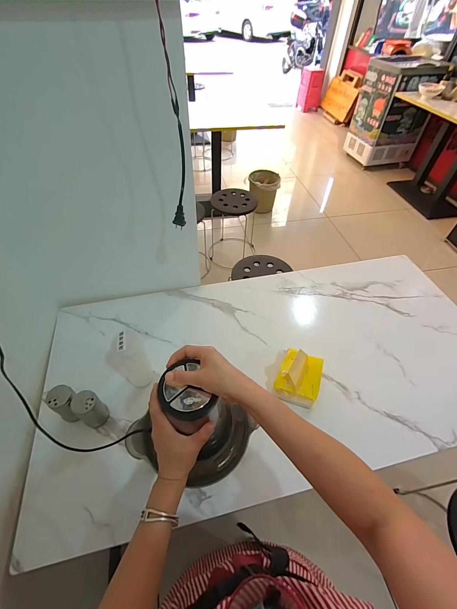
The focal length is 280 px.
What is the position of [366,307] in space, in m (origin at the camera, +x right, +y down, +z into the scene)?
(0.420, 0.008, 0.858)

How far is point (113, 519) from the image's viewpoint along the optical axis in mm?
512

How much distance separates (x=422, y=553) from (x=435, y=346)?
70.8 cm

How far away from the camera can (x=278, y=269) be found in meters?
1.371

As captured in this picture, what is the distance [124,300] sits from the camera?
2.761 feet

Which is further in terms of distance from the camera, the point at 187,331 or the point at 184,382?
the point at 187,331

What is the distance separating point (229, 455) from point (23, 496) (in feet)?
1.362

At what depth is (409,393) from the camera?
0.681 meters

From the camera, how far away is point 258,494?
0.542m

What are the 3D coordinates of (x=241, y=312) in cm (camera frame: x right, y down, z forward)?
(3.8, 2.3, 82.3)

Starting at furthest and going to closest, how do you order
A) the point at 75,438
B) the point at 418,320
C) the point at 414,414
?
the point at 418,320 → the point at 414,414 → the point at 75,438

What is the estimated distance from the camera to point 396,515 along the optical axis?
0.904 ft

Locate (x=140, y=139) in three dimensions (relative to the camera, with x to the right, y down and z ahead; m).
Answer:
(-0.180, -0.338, 0.568)

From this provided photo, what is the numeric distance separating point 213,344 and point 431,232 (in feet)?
7.455

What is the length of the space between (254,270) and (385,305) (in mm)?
648

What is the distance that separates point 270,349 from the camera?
2.446 ft

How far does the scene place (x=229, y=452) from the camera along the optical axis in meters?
0.467

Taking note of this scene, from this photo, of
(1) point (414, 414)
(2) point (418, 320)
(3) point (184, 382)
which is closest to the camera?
(3) point (184, 382)

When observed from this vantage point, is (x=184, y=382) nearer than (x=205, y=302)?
Yes

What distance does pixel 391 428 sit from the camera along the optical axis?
0.633 meters

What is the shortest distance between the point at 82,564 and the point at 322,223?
2.363m

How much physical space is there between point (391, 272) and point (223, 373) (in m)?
0.833
